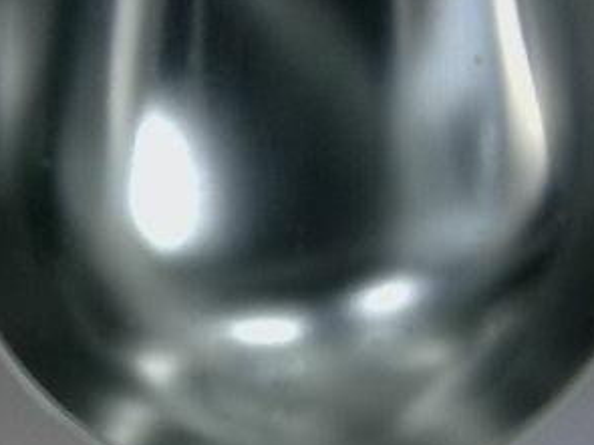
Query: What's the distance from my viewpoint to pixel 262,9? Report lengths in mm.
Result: 121
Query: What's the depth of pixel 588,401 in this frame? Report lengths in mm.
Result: 412
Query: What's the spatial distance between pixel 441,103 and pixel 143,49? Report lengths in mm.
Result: 38
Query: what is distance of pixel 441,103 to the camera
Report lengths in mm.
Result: 119
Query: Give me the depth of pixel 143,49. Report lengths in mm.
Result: 119
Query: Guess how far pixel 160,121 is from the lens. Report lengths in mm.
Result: 116
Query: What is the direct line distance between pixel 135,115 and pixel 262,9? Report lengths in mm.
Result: 21
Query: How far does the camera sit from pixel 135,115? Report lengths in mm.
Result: 116
